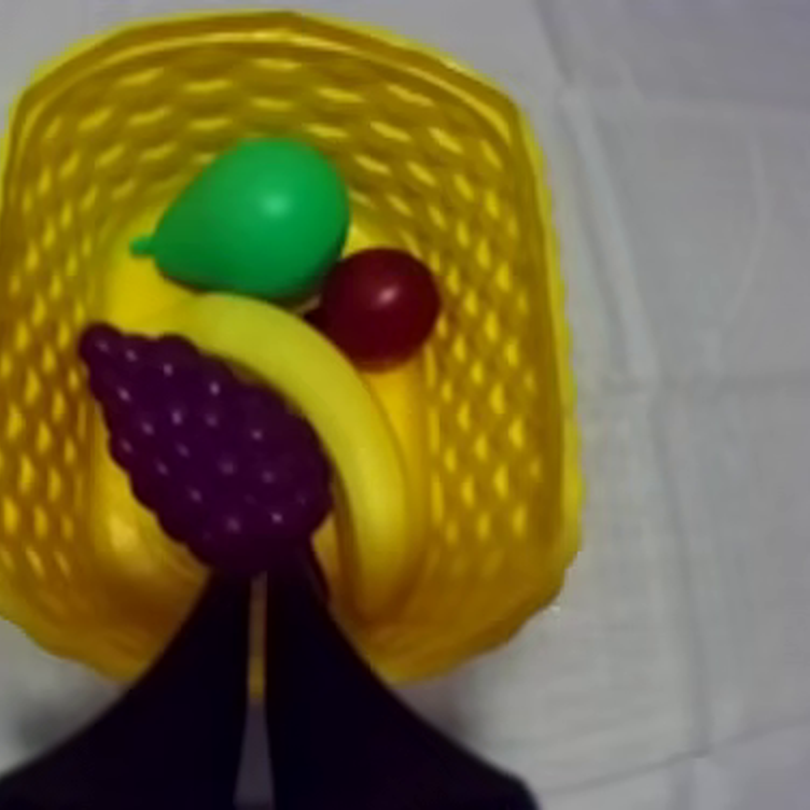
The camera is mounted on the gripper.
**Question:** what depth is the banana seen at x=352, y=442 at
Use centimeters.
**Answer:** About 29.1 cm.

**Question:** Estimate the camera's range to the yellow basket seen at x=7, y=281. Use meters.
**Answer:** About 0.247 m.

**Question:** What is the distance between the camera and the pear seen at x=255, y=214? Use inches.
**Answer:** About 11.6 in.

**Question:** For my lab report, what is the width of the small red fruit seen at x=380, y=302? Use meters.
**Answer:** About 0.044 m.

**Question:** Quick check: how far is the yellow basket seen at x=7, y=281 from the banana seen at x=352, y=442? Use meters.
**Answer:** About 0.128 m.

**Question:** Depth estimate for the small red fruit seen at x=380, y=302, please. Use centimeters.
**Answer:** About 30.8 cm.

